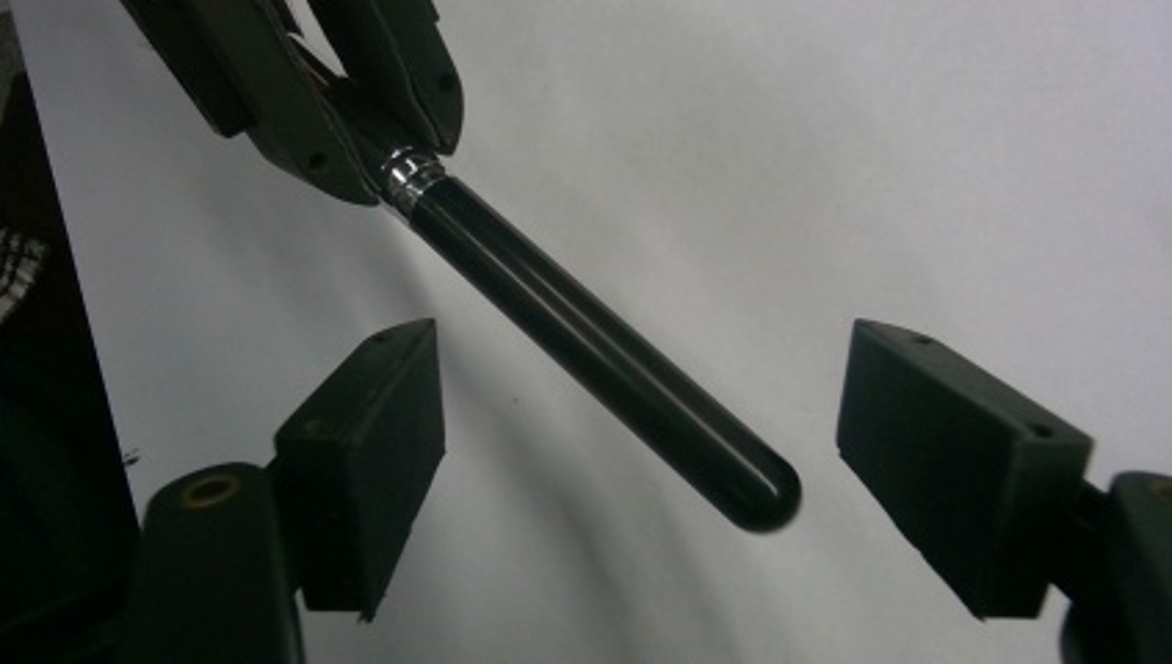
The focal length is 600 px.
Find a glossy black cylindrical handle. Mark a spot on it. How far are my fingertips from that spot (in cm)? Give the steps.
Where the fingertips would meet: at (632, 366), depth ~ 11.2 cm
Glossy black cylindrical handle: at (747, 480), depth ~ 8.5 cm
Forward = object depth - fingertip depth = 8.5 - 11.2 = -2.7 cm
Right of the fingertips ~ 1.4 cm
Down from the fingertips ~ 1.5 cm
Straight-line distance = sqrt(forward**2 + right**2 + down**2) = sqrt((-2.7)**2 + 1.4**2 + 1.5**2) = 3.4 cm
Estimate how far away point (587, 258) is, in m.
0.160
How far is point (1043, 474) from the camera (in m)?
0.062
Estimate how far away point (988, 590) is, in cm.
6.6
